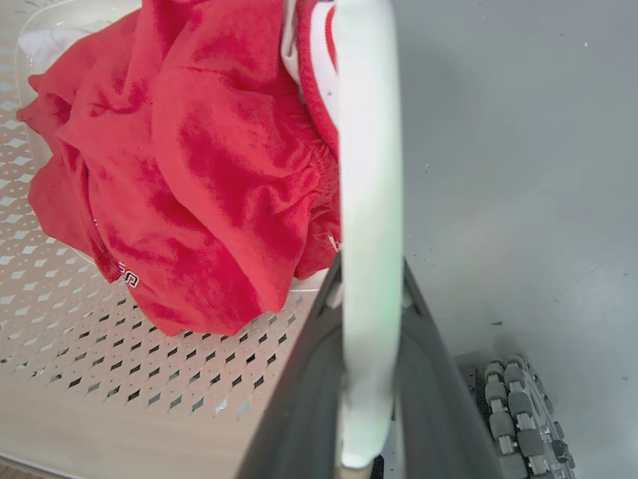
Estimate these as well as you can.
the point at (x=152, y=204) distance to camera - 0.21 metres
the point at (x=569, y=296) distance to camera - 0.27 metres
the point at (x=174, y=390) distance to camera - 0.21 metres
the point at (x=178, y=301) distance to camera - 0.23 metres
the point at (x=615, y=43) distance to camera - 0.22 metres
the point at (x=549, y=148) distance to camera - 0.24 metres
